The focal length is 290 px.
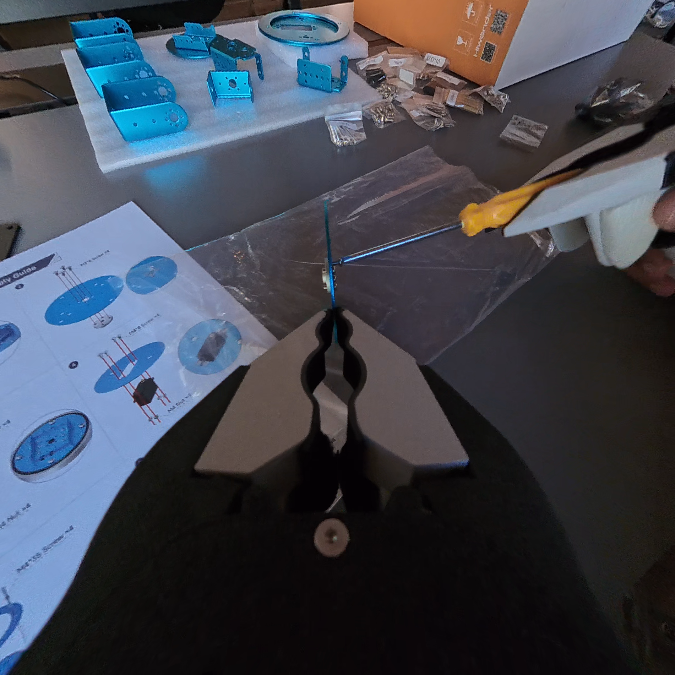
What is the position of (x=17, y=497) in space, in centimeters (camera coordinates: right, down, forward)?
(-16.1, 8.0, 14.3)

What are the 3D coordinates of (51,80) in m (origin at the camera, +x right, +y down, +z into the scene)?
(-0.343, -0.308, 0.345)

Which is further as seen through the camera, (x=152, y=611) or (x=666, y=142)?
(x=666, y=142)

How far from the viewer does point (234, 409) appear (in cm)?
7.9

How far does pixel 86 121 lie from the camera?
0.977ft

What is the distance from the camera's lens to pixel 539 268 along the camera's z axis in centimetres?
22.7

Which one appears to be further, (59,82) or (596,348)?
(59,82)

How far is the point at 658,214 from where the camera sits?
147 millimetres

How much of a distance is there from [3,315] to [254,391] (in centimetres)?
22.7

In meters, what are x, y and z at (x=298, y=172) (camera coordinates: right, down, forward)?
(-0.037, -0.158, 0.275)

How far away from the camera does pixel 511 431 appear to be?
0.168m

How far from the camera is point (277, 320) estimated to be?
0.651 feet

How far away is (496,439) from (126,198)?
32.3cm

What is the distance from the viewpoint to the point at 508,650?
0.126 ft

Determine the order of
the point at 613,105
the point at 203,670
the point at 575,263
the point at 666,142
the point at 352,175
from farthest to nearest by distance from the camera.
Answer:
the point at 613,105, the point at 352,175, the point at 575,263, the point at 666,142, the point at 203,670

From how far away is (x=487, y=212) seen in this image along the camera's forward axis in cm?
15.7

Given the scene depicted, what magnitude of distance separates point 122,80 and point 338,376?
0.411m

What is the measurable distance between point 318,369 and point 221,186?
23.8 cm

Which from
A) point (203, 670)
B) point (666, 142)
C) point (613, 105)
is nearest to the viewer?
point (203, 670)

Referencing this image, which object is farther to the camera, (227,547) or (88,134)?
(88,134)

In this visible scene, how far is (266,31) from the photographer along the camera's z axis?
364mm

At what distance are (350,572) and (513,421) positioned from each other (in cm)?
16.3

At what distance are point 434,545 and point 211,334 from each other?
0.587ft
